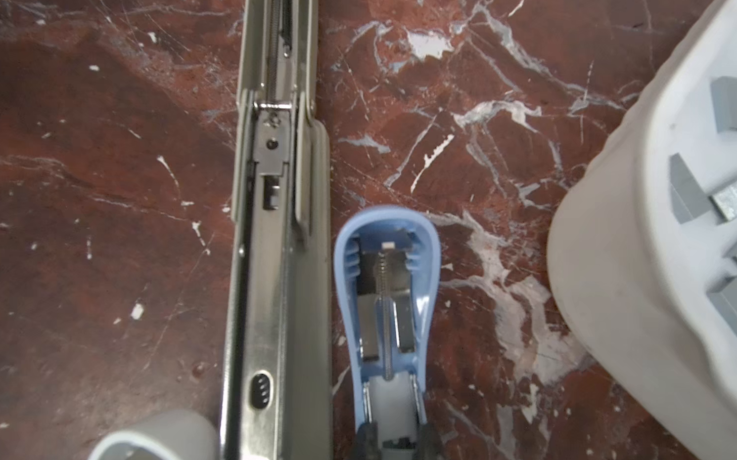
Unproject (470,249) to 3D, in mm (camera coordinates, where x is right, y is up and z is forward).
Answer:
(42, -8, 134)

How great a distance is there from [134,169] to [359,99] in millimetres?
93

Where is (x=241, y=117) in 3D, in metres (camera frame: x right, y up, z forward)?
(-0.041, 0.034, 0.114)

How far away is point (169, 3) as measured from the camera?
6.32 inches

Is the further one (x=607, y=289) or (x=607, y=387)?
(x=607, y=387)

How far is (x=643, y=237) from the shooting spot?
0.229 ft

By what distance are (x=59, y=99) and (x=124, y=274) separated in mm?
75

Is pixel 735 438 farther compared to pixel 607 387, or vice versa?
pixel 607 387

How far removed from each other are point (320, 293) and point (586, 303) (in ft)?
0.292

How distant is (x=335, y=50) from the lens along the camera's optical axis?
0.516ft

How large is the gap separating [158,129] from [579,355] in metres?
0.189

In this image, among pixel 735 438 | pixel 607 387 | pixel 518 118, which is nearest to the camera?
pixel 735 438

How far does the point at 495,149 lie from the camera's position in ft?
0.481

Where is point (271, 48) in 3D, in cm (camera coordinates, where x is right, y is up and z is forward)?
(-3.4, 6.1, 12.8)

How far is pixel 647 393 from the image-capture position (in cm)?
9.8

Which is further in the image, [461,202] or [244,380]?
[461,202]

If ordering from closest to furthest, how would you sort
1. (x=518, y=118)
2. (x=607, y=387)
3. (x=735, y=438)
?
1. (x=735, y=438)
2. (x=607, y=387)
3. (x=518, y=118)

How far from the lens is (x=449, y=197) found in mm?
140

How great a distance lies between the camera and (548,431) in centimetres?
11.7

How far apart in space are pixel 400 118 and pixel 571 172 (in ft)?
0.263

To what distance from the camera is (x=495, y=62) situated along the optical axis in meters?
0.159

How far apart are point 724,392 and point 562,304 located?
0.180ft

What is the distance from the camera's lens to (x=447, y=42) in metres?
0.161
